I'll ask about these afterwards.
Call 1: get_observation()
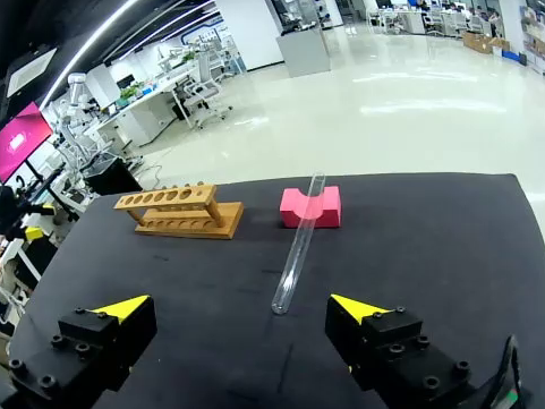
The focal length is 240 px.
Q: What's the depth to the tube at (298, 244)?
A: 1.0 feet
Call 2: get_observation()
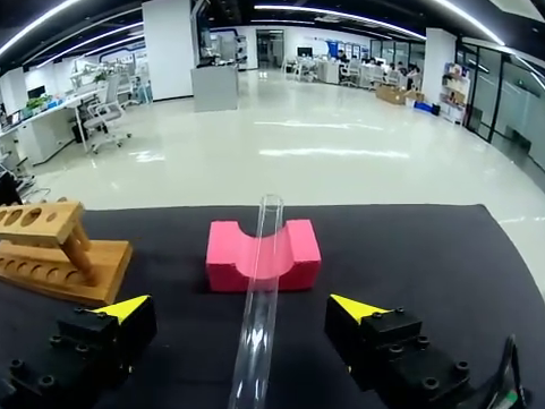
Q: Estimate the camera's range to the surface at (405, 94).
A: 15.2 feet
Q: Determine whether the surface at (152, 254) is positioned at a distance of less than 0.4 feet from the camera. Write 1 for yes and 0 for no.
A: 0
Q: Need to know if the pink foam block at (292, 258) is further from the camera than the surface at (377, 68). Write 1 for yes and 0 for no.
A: 0
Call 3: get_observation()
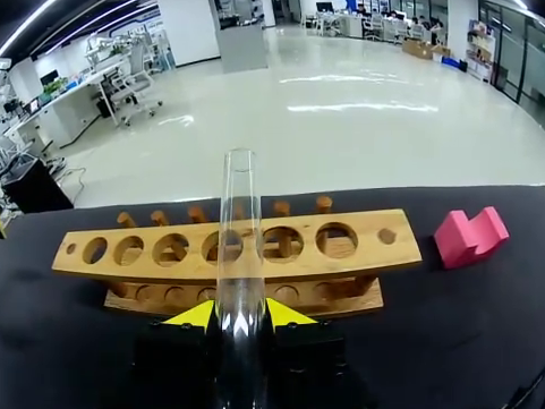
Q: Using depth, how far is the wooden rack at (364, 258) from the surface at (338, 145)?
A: 5.7 feet
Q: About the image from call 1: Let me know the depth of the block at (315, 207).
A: 1.1 feet
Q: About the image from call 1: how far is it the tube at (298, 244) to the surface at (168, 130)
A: 12.8 feet
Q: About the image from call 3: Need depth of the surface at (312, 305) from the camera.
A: 0.5 feet
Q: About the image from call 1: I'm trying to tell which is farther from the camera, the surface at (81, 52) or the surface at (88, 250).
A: the surface at (81, 52)
